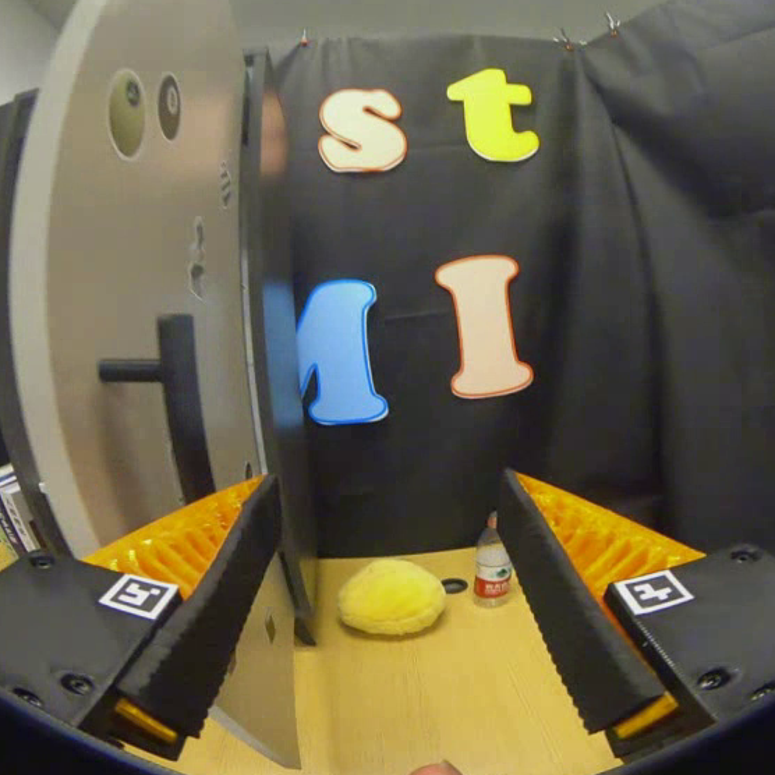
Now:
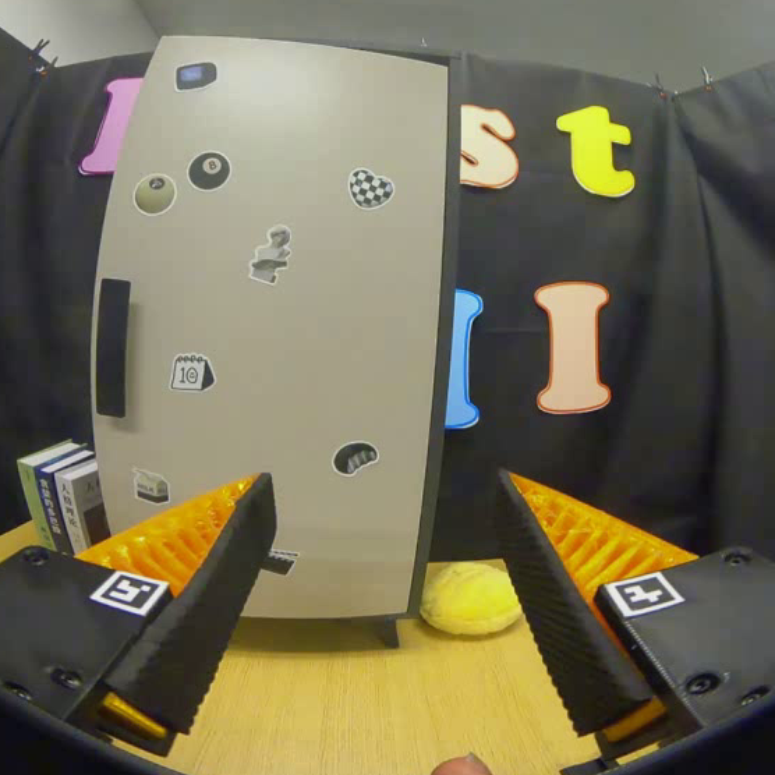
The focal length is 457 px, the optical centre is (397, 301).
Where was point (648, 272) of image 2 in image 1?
[565, 237]
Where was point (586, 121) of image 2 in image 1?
[479, 86]
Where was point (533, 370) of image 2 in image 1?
[443, 354]
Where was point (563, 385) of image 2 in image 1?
[477, 367]
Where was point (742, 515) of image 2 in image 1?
[700, 498]
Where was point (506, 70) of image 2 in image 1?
[391, 47]
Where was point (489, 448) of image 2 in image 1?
[406, 440]
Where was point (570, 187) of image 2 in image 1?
[466, 157]
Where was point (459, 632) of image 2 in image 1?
[376, 631]
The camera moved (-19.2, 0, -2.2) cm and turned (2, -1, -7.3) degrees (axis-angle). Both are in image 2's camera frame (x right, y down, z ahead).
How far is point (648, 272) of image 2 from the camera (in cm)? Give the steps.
Same point in image 1: (565, 237)
Lens distortion: too large to triangulate
Depth by eye: about 93.5 cm
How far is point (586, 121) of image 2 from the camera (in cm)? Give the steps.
Same point in image 1: (479, 86)
Lens distortion: too large to triangulate
Depth by eye: about 100.2 cm
